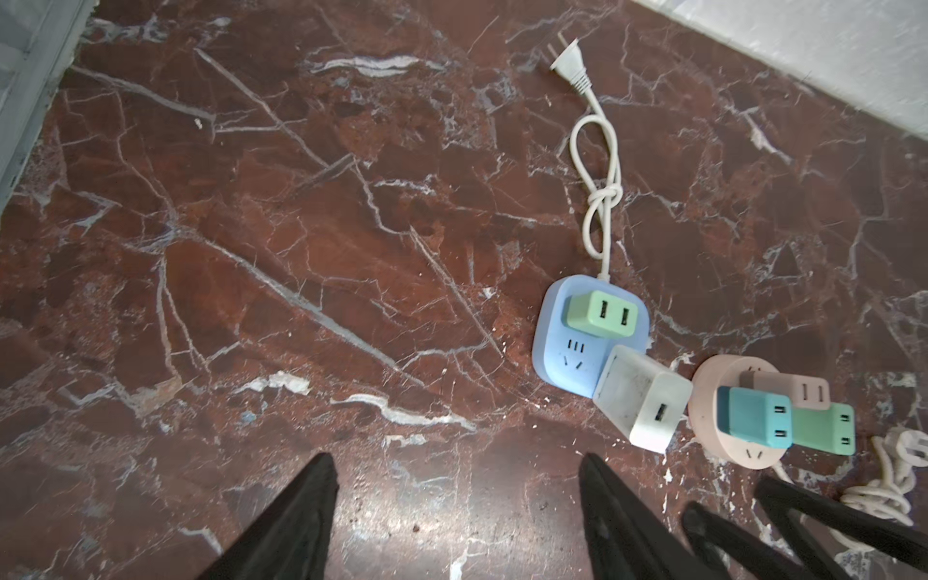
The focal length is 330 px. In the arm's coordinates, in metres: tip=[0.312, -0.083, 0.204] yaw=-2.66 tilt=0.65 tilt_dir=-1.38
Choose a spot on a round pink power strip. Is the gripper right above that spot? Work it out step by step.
Round pink power strip: at (708, 381)
Going straight down, the gripper lands at: (409, 387)
Error right in the image: about 0.295 m
Error up in the image: about -0.001 m
Image right, in the arm's axes = (cos(yaw), sin(yaw)) = (cos(-2.66), sin(-2.66)) = (-0.886, -0.463)
Image up, in the arm's axes = (-sin(yaw), cos(yaw)) = (0.463, -0.886)
Move = error right * image right + error up * image up = 0.295 * (-0.886, -0.463) + (-0.001) * (0.463, -0.886) = (-0.262, -0.136) m
Goal = tip + move = (0.312, -0.083) + (-0.262, -0.136) = (0.050, -0.219) m
Distance to move = sqrt((-0.262)^2 + (-0.136)^2) = 0.295 m
Lined up (within 0.02 m)? 0.295 >= 0.02, so no
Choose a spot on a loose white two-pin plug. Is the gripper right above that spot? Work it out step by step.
Loose white two-pin plug: at (568, 62)
Going straight down, the gripper lands at: (409, 387)
Error right in the image: about 0.156 m
Error up in the image: about 0.307 m
Image right, in the arm's axes = (cos(yaw), sin(yaw)) = (cos(-2.66), sin(-2.66)) = (-0.886, -0.463)
Image up, in the arm's axes = (-sin(yaw), cos(yaw)) = (0.463, -0.886)
Move = error right * image right + error up * image up = 0.156 * (-0.886, -0.463) + 0.307 * (0.463, -0.886) = (0.004, -0.344) m
Goal = tip + move = (0.312, -0.083) + (0.004, -0.344) = (0.316, -0.427) m
Distance to move = sqrt(0.004^2 + (-0.344)^2) = 0.344 m
Lined up (within 0.02 m)? 0.344 >= 0.02, so no
